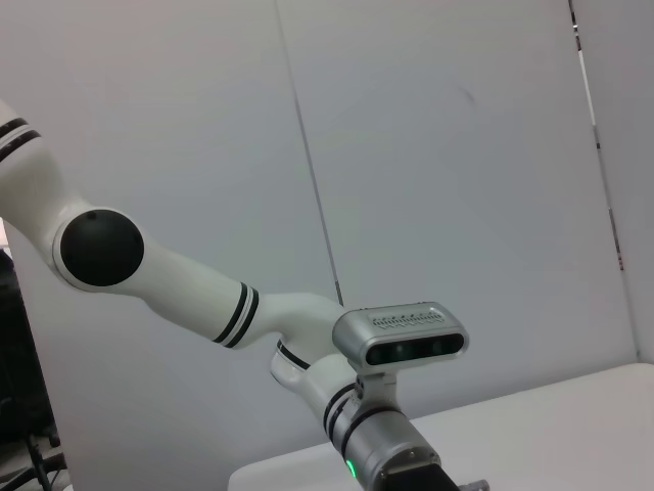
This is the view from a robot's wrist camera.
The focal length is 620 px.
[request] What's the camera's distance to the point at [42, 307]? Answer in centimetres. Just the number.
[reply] 86.1
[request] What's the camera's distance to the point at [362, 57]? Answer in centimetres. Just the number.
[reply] 88.8
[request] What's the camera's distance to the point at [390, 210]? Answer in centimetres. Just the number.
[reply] 90.7
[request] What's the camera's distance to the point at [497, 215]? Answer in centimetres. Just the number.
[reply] 92.3
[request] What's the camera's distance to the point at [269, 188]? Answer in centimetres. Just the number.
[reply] 88.7
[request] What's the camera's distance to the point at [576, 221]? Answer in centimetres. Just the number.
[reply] 93.5
